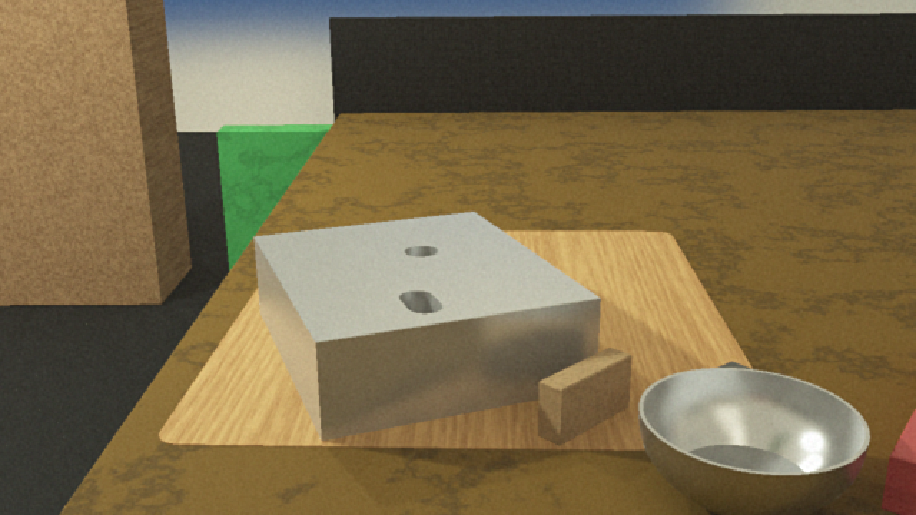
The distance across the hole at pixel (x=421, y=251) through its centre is 1.0in.
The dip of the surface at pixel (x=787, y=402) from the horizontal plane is 75°.
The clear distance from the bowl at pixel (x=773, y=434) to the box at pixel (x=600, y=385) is 1.6in.
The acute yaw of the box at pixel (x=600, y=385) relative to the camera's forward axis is 46°.
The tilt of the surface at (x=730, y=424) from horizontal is 49°.
